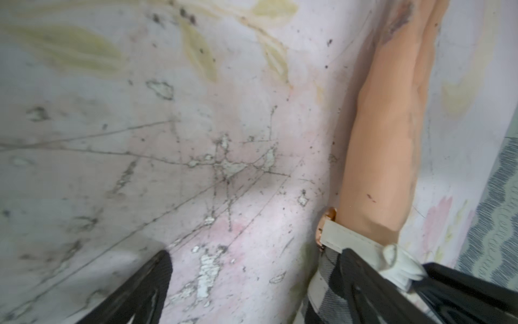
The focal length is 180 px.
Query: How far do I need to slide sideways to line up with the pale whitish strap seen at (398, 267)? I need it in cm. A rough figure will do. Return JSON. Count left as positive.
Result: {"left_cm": -8}
